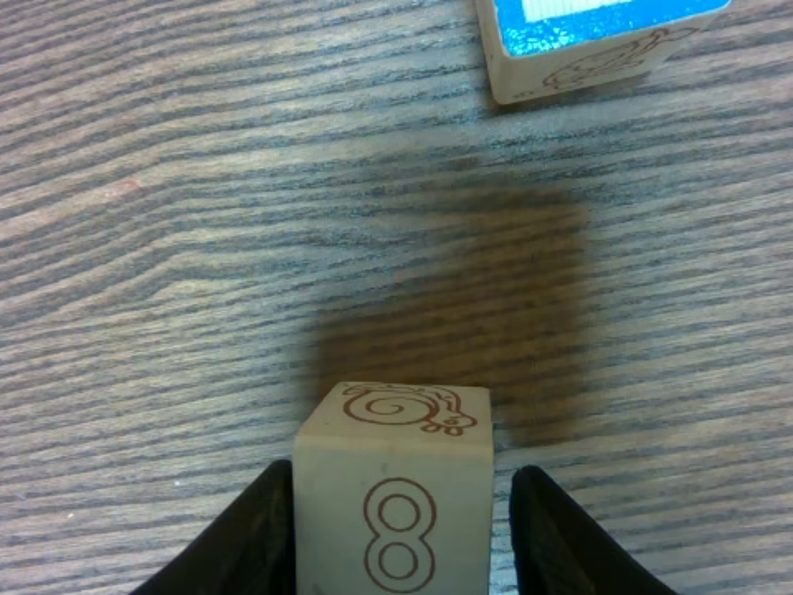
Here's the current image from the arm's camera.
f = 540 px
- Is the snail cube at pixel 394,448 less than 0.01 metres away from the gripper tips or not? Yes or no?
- No
